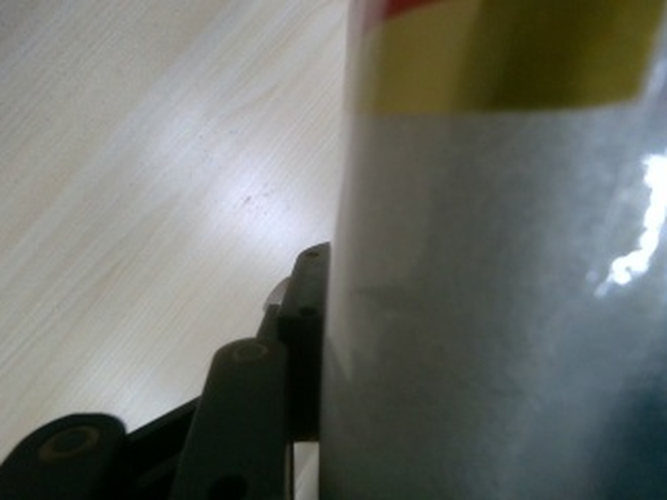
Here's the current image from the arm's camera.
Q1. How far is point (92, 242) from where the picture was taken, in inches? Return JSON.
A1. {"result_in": 9.4}

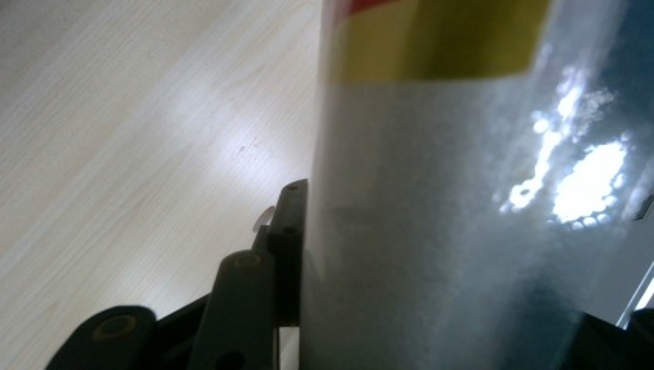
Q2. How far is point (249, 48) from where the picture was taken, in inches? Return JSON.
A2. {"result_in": 11.0}

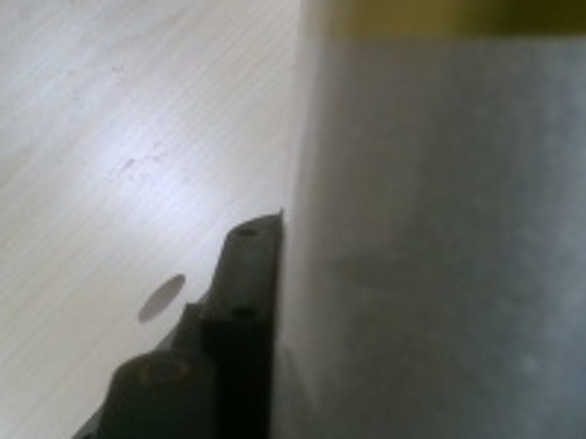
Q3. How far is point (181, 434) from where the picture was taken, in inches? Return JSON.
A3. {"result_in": 2.5}

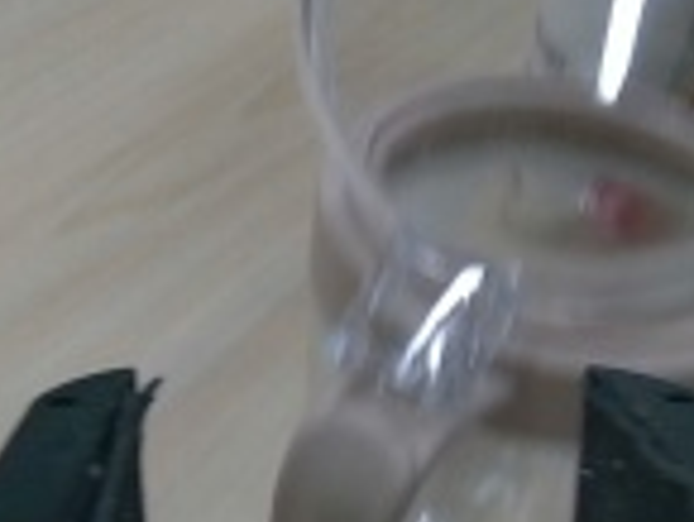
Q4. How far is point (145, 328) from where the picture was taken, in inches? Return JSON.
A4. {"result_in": 10.9}

